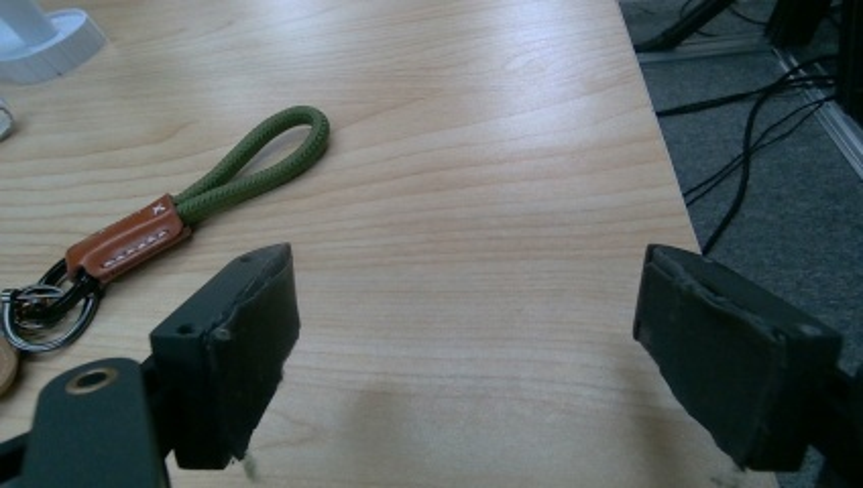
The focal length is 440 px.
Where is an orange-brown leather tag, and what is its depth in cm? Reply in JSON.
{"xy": [133, 238], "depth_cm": 14.9}
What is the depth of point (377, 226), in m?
0.148
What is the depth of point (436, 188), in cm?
15.4
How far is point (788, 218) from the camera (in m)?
0.856
